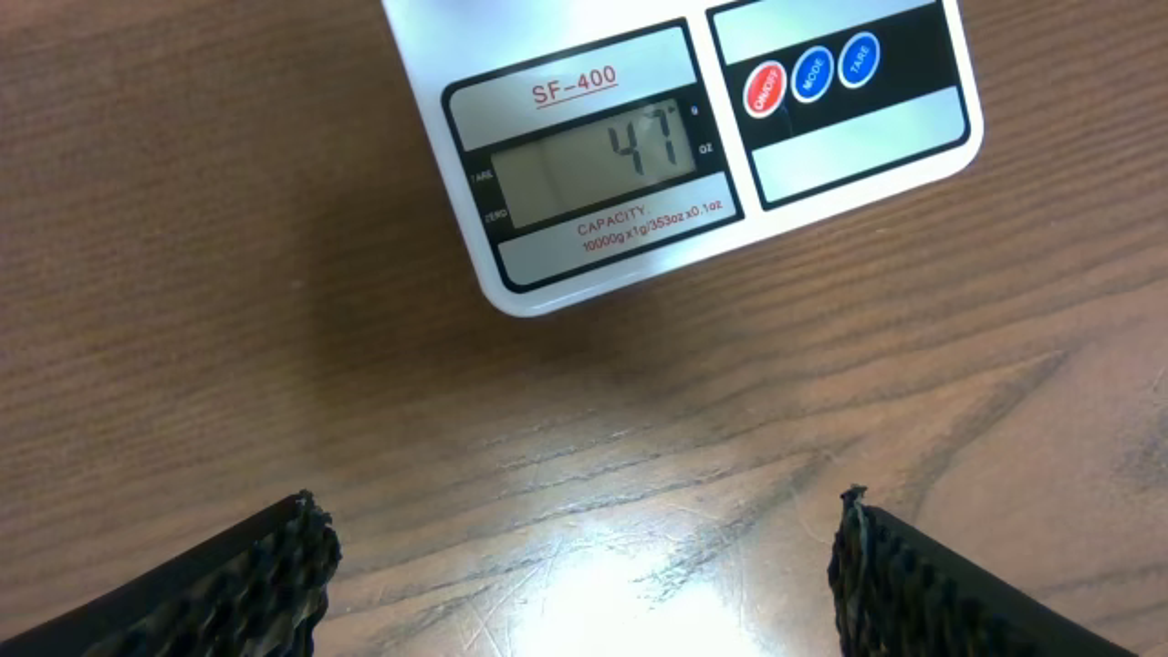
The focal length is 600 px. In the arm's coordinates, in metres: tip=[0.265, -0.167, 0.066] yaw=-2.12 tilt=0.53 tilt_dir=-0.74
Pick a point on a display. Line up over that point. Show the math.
Display: at (623, 154)
Where the gripper would land: (555, 466)
Error right in the image: about 0.015 m
Error up in the image: about 0.083 m
Image right, in the arm's axes = (cos(yaw), sin(yaw)) = (cos(-2.12), sin(-2.12)) = (-0.522, -0.853)
Image up, in the arm's axes = (-sin(yaw), cos(yaw)) = (0.853, -0.522)
Move = error right * image right + error up * image up = 0.015 * (-0.522, -0.853) + 0.083 * (0.853, -0.522) = (0.063, -0.056) m
Target = tip + move = (0.265, -0.167) + (0.063, -0.056) = (0.328, -0.223) m
Distance to move = sqrt(0.063^2 + (-0.056)^2) = 0.084 m
Lined up to begin with (within 0.02 m)? 0.084 >= 0.02, so no
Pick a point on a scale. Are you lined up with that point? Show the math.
Scale: at (654, 130)
Where the gripper would land: (555, 466)
Error right in the image: about 0.023 m
Error up in the image: about 0.089 m
Image right, in the arm's axes = (cos(yaw), sin(yaw)) = (cos(-2.12), sin(-2.12)) = (-0.522, -0.853)
Image up, in the arm's axes = (-sin(yaw), cos(yaw)) = (0.853, -0.522)
Move = error right * image right + error up * image up = 0.023 * (-0.522, -0.853) + 0.089 * (0.853, -0.522) = (0.064, -0.066) m
Target = tip + move = (0.265, -0.167) + (0.064, -0.066) = (0.329, -0.233) m
Distance to move = sqrt(0.064^2 + (-0.066)^2) = 0.092 m
Lined up (within 0.02 m)? 0.092 >= 0.02, so no
